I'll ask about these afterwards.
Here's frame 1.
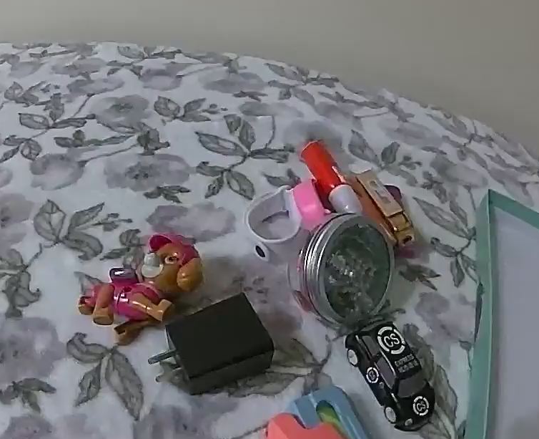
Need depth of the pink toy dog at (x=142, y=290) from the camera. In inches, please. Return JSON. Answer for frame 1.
{"answer_in": 9.7}
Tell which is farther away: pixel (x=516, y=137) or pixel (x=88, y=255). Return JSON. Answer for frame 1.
{"answer": "pixel (x=516, y=137)"}
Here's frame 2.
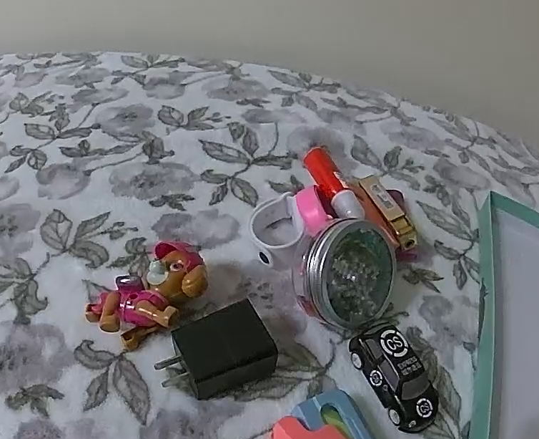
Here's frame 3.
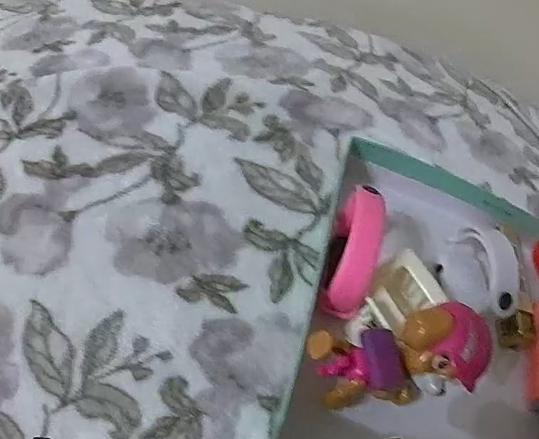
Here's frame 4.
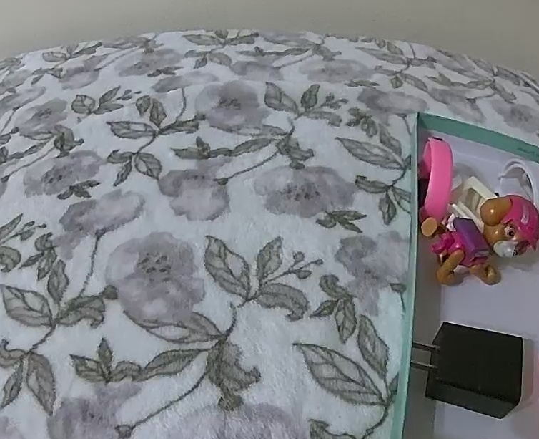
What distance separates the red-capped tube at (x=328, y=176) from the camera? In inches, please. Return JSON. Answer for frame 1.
{"answer_in": 12.4}
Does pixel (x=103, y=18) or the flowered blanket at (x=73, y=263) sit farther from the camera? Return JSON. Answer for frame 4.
{"answer": "pixel (x=103, y=18)"}
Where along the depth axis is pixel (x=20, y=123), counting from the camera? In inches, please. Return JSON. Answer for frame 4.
{"answer_in": 17.0}
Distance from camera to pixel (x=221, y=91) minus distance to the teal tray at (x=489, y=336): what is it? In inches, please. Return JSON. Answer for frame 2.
{"answer_in": 9.6}
